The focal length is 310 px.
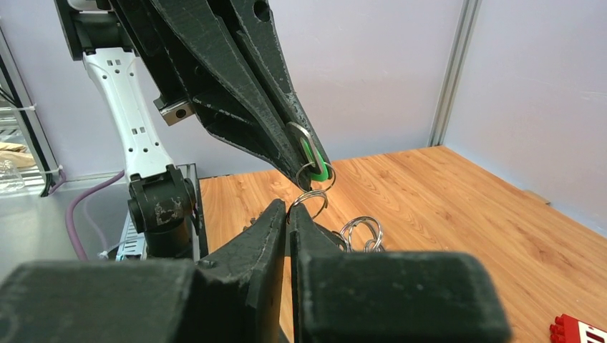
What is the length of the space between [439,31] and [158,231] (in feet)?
2.66

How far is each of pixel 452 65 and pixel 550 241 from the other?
515 millimetres

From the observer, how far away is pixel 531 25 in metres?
0.66

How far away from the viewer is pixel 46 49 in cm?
56.9

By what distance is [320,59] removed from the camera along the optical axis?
0.74 m

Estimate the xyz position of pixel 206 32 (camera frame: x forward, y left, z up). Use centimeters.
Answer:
(12.6, 3.9, 5.6)

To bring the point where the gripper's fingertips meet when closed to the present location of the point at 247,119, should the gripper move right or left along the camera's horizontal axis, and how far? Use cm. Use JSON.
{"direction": "left", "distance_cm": 2.0}

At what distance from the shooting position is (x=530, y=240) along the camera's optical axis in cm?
55.7

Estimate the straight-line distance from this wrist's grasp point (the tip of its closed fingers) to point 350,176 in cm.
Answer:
60.9

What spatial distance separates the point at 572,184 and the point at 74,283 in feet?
2.72

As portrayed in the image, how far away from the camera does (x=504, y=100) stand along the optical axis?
0.74m

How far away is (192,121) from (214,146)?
8.1 centimetres

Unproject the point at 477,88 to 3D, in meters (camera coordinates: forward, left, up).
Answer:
(0.805, -0.469, 0.215)

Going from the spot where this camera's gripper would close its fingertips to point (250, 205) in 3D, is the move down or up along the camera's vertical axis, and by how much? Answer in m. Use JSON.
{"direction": "down", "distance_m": 0.055}

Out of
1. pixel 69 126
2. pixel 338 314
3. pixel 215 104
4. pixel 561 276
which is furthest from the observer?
pixel 69 126

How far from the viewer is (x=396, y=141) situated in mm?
925

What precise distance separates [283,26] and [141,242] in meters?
0.53

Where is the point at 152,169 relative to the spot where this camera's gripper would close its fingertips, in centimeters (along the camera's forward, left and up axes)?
(27.4, 19.9, 1.8)

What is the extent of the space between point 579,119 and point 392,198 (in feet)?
1.28

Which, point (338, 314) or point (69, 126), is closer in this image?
point (338, 314)

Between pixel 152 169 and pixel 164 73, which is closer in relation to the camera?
pixel 164 73

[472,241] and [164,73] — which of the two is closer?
[164,73]

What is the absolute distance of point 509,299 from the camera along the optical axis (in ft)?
1.45

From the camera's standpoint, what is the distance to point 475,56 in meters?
0.80

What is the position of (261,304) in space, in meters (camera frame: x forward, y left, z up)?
(0.072, 0.009, -0.032)

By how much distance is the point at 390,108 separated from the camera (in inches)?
34.03

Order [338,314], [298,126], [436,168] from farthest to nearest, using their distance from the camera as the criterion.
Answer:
[436,168] > [298,126] > [338,314]
